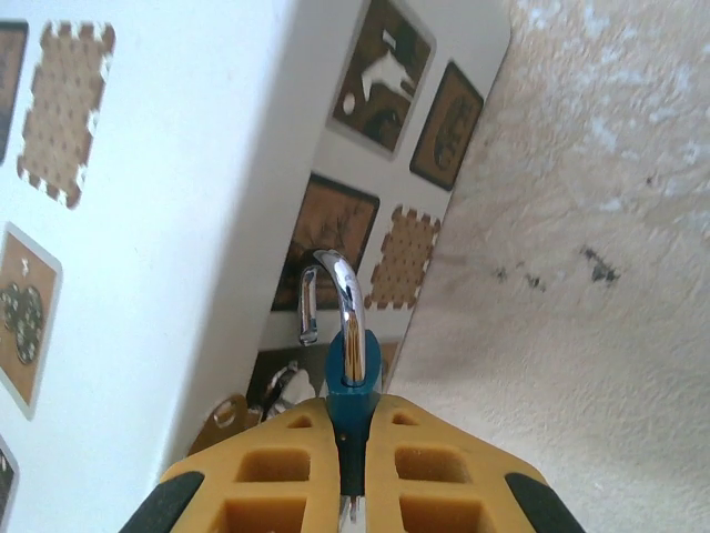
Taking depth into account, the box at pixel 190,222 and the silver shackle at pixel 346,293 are 30 millimeters apart.
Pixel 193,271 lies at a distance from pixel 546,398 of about 97 millimeters.
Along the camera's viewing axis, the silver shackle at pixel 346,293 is 80 millimeters out.
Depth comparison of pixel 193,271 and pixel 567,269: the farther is pixel 567,269.
